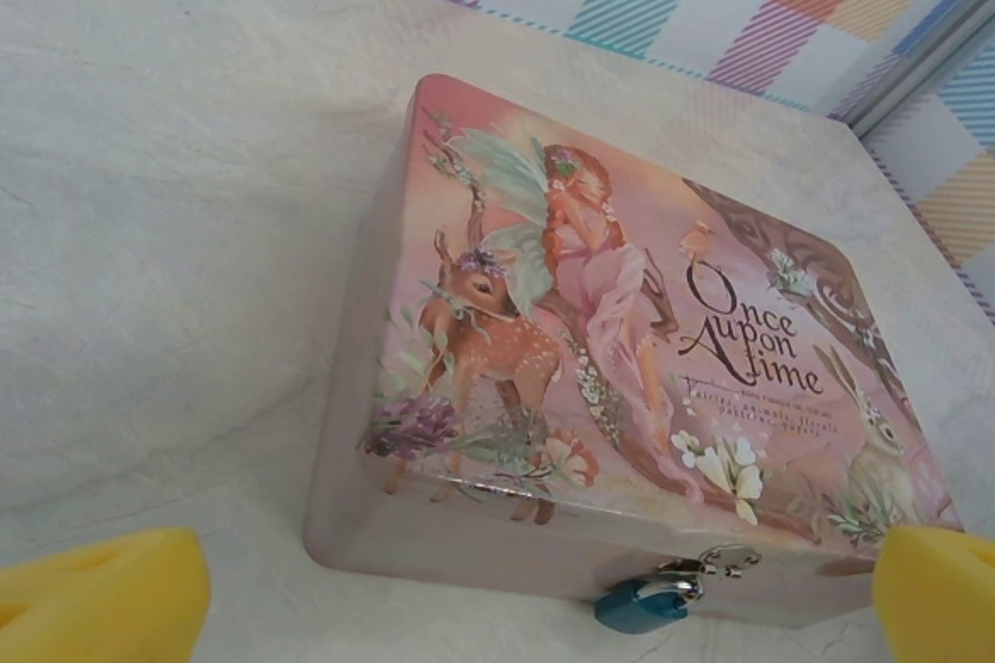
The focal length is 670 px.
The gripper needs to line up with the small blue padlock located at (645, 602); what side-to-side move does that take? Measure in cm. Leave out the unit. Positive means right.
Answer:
3.8
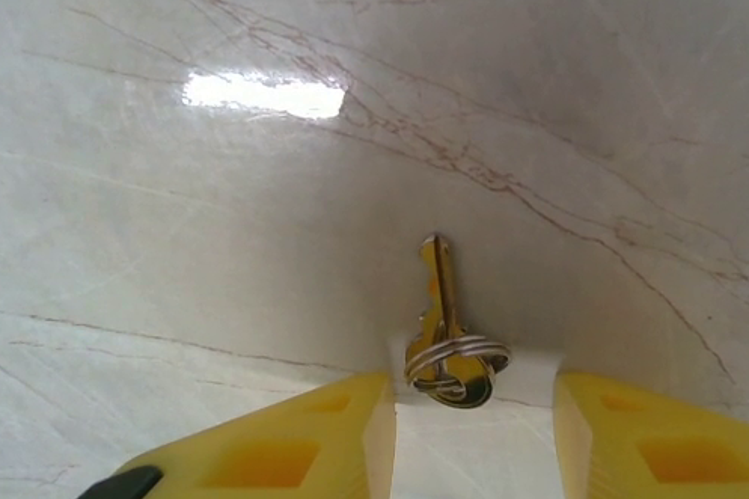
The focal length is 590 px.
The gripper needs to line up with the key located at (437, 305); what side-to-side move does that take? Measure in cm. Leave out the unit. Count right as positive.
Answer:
-0.5
